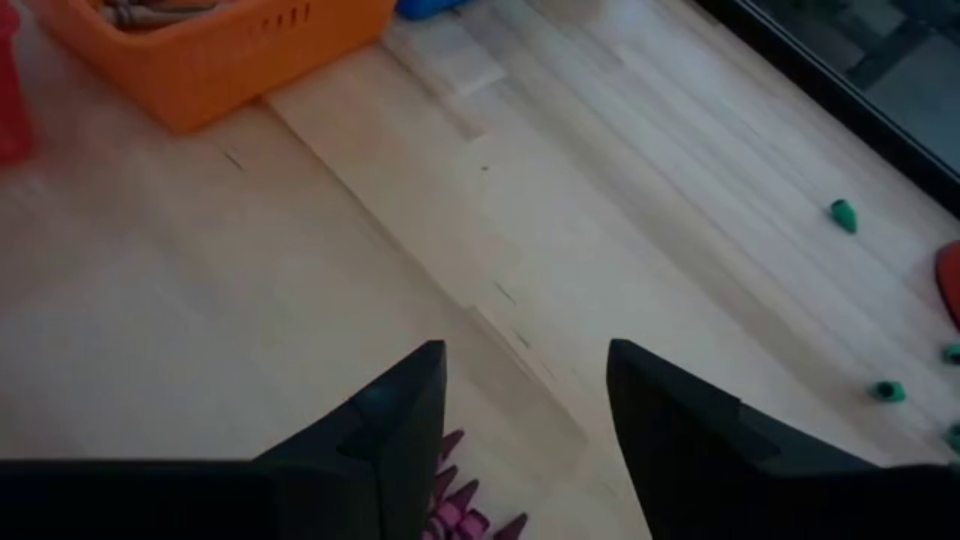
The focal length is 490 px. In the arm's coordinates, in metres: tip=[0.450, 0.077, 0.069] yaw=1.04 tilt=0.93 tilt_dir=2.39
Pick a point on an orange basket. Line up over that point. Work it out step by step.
Orange basket: at (198, 66)
Spot straight below the gripper: (451, 432)
Gap right in the image ≈ -0.107 m
Gap up in the image ≈ 0.111 m
Image right, in the arm's axes = (cos(yaw), sin(yaw)) = (cos(1.04), sin(1.04)) = (0.506, 0.862)
Image up, in the arm's axes = (-sin(yaw), cos(yaw)) = (-0.862, 0.506)
Move = gap right * image right + gap up * image up = -0.107 * (0.506, 0.862) + 0.111 * (-0.862, 0.506) = (-0.150, -0.036) m
Goal = tip + move = (0.450, 0.077) + (-0.150, -0.036) = (0.300, 0.041) m
Length of the move = sqrt((-0.150)^2 + (-0.036)^2) = 0.154 m
Lined up before moving (within 0.02 m)? 0.154 >= 0.02, so no
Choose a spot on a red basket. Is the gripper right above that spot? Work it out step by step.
Red basket: at (15, 125)
Spot straight below the gripper: (451, 432)
Gap right in the image ≈ -0.158 m
Gap up in the image ≈ 0.084 m
Image right, in the arm's axes = (cos(yaw), sin(yaw)) = (cos(1.04), sin(1.04)) = (0.506, 0.862)
Image up, in the arm's axes = (-sin(yaw), cos(yaw)) = (-0.862, 0.506)
Move = gap right * image right + gap up * image up = -0.158 * (0.506, 0.862) + 0.084 * (-0.862, 0.506) = (-0.152, -0.094) m
Goal = tip + move = (0.450, 0.077) + (-0.152, -0.094) = (0.298, -0.017) m
Length of the move = sqrt((-0.152)^2 + (-0.094)^2) = 0.179 m
Lined up (within 0.02 m)? 0.179 >= 0.02, so no
